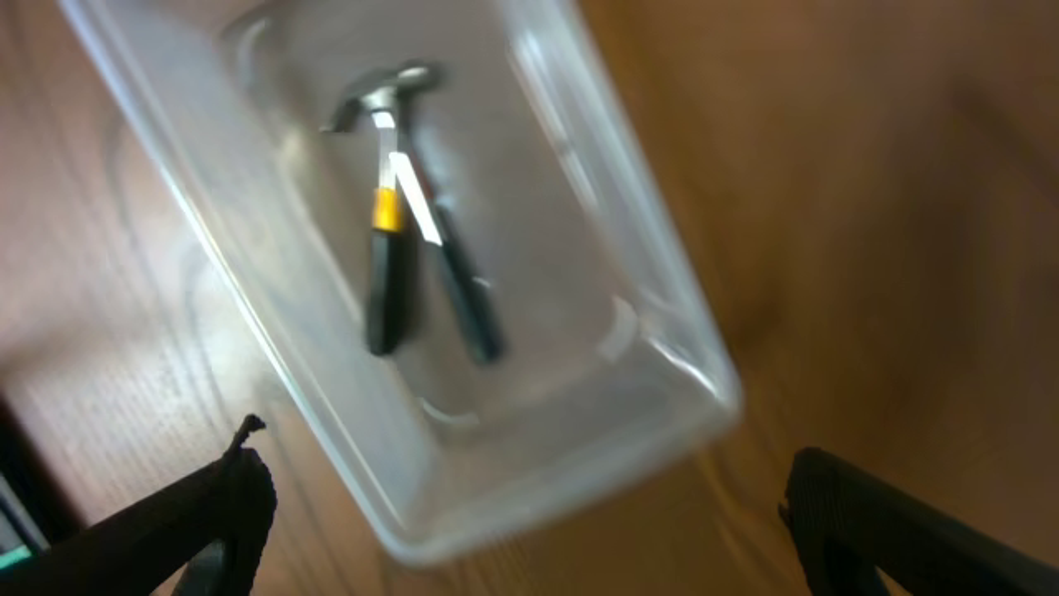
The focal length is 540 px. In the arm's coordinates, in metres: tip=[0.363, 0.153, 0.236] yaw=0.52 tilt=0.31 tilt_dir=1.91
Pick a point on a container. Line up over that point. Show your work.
Container: pixel (472, 447)
Going straight down, the gripper lands at: (503, 304)
Gap right in the image ≈ -0.021 m
Gap up in the image ≈ -0.096 m
Image right, in the arm's axes = (cos(yaw), sin(yaw)) = (cos(0.52), sin(0.52)) = (0.868, 0.497)
Image up, in the arm's axes = (-sin(yaw), cos(yaw)) = (-0.497, 0.868)
Move = gap right · image right + gap up · image up = -0.021 · (0.868, 0.497) + (-0.096) · (-0.497, 0.868) = (0.029, -0.094) m
Target = tip + move = (0.363, 0.153) + (0.029, -0.094) = (0.392, 0.059) m
Distance to move = √(0.029² + (-0.094)²) = 0.098 m
Lined up before moving (within 0.02 m)? 0.098 ≥ 0.02, so no
